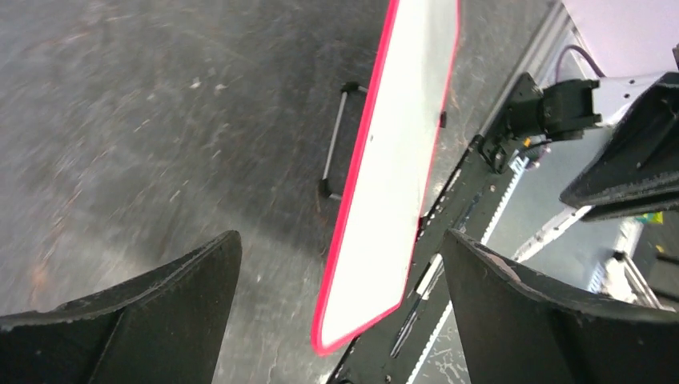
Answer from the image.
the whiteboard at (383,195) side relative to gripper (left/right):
right
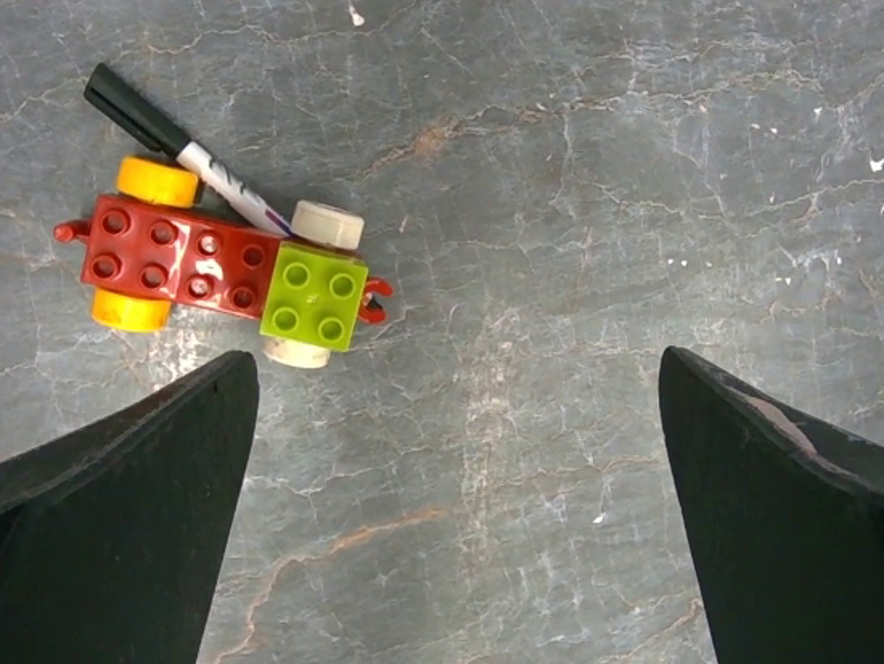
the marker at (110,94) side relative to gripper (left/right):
left
